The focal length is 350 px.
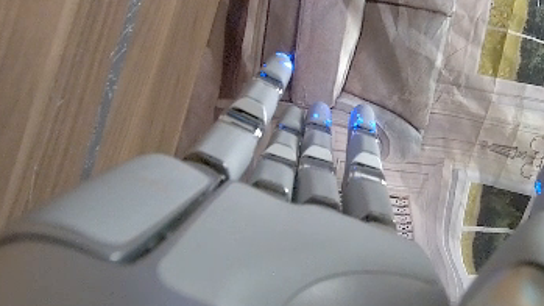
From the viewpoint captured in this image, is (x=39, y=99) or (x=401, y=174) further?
(x=401, y=174)

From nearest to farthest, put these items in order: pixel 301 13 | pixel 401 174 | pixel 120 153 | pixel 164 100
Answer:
pixel 120 153 → pixel 164 100 → pixel 301 13 → pixel 401 174

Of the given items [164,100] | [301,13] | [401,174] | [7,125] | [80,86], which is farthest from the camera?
[401,174]

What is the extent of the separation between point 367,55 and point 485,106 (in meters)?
0.219

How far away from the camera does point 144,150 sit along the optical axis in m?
0.475

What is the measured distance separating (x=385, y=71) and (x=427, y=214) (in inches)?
9.87

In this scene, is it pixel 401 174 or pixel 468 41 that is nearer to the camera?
pixel 468 41

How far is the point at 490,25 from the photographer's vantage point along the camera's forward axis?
495mm

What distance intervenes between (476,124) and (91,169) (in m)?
0.537

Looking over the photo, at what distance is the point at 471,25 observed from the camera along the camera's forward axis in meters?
0.503

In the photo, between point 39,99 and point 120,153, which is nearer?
point 39,99

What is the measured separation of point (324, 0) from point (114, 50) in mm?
343

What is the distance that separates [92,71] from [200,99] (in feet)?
0.897

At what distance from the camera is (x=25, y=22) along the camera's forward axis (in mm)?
231

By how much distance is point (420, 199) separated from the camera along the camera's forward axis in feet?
1.938

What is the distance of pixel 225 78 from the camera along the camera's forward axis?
0.573 meters

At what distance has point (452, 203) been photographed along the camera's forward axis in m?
0.592

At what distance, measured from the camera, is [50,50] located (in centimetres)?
25.9

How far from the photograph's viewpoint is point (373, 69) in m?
0.571

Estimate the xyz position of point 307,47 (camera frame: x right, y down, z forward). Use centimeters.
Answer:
(5.8, -15.2, 53.9)

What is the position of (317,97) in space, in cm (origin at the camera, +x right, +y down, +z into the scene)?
(7.3, -8.0, 54.0)

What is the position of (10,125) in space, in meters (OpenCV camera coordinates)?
(-0.148, -0.017, 0.249)

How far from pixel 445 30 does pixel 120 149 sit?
480mm
